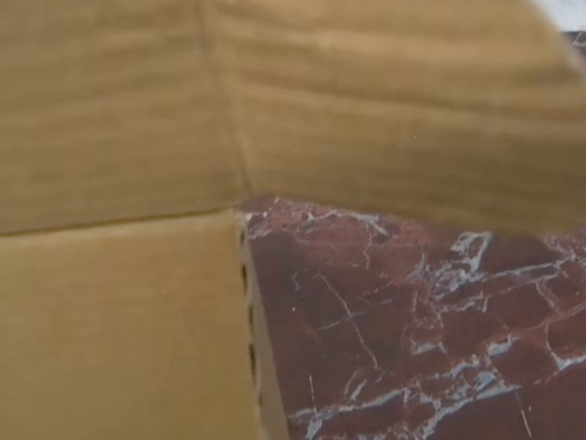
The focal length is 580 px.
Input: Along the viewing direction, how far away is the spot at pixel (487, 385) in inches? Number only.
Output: 11.2
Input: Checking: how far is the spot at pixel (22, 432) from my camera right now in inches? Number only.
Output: 4.6
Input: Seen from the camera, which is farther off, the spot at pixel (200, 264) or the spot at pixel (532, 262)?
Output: spot at pixel (532, 262)
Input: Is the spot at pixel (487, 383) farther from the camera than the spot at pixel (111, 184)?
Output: Yes.
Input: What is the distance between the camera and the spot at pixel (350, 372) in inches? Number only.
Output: 11.7
